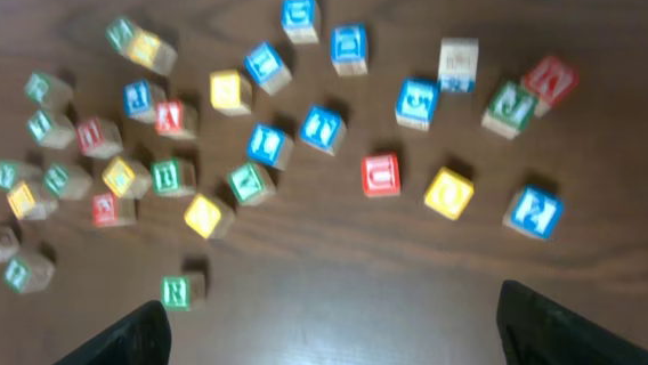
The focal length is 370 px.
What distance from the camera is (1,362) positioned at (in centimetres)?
43.0

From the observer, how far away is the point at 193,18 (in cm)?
41.2

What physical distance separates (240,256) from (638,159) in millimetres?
360

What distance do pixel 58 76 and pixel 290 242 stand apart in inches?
14.18

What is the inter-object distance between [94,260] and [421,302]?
357 mm

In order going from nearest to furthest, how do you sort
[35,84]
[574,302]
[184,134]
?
[574,302], [184,134], [35,84]

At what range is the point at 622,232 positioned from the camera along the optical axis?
299mm

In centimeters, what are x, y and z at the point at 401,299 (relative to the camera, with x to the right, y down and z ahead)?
(6.9, 10.5, 33.2)

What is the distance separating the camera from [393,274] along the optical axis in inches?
13.23

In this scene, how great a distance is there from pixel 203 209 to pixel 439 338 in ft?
0.803

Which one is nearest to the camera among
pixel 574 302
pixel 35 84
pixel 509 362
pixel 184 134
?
pixel 509 362

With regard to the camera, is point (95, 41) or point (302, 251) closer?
point (302, 251)

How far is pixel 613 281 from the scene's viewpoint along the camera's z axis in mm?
297

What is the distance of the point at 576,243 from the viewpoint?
1.001 feet

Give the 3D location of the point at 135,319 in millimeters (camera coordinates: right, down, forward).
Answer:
(-42, 30, 80)

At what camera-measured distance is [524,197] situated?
0.291 m

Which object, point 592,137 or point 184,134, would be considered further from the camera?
point 184,134

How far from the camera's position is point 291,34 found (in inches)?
14.37

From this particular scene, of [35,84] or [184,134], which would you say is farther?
[35,84]

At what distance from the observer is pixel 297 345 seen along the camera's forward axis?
350 mm

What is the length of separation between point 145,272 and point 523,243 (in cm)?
37.4

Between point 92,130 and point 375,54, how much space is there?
0.308 metres

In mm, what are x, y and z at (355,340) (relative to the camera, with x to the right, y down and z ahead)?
(29, 145, 338)
